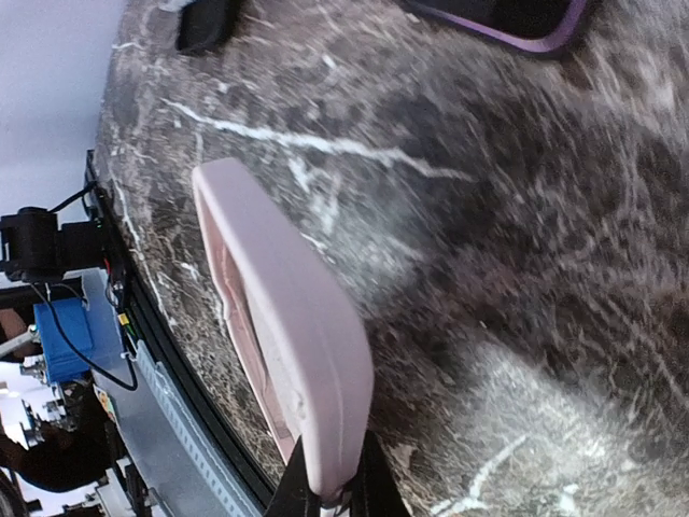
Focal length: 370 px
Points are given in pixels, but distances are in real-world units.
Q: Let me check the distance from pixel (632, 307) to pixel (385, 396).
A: 108 mm
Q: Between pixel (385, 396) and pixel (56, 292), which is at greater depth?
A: pixel (56, 292)
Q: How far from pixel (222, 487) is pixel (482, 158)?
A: 344 mm
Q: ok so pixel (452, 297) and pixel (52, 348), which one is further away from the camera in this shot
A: pixel (52, 348)
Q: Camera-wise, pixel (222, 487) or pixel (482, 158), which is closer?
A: pixel (482, 158)
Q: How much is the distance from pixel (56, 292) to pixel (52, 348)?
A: 115 mm
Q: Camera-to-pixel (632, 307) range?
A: 88 mm
